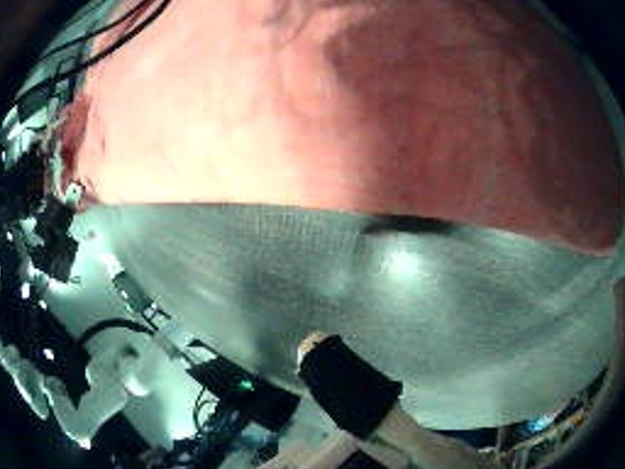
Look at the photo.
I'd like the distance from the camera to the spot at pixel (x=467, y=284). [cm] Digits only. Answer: 6.1
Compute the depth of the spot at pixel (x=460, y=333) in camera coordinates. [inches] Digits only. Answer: 2.8
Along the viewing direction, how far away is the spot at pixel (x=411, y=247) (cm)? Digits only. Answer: 6.5
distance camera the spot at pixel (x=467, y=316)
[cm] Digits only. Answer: 6.6
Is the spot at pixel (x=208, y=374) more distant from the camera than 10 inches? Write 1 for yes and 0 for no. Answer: 1
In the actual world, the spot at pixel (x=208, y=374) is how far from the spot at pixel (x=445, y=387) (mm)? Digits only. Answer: 648
